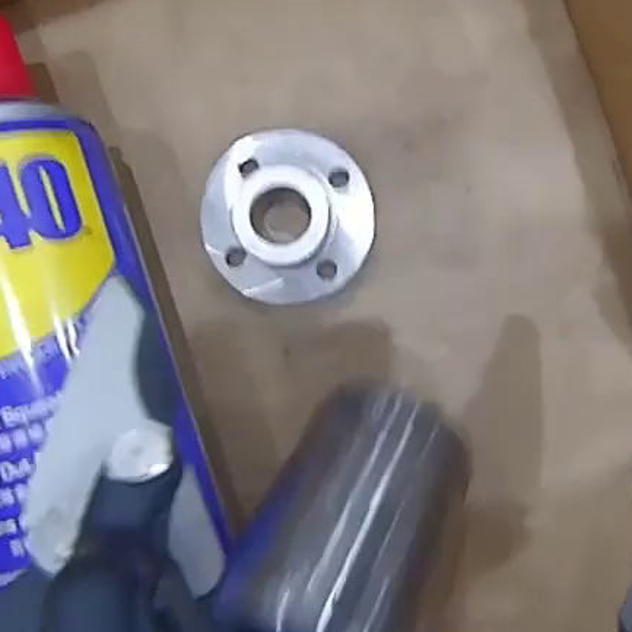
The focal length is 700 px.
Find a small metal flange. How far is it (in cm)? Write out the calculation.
Location: (286, 212)
Endpoints: (287, 129), (287, 304)
Size in the image = 304 - 129 = 175 px
Physical size: about 5.6 cm
Depth = focal length * physical size / size in the image = 700 * 5.6 / 175 = 22.4 cm
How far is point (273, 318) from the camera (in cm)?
23.1
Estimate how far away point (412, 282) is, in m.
0.231
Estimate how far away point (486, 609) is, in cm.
23.1
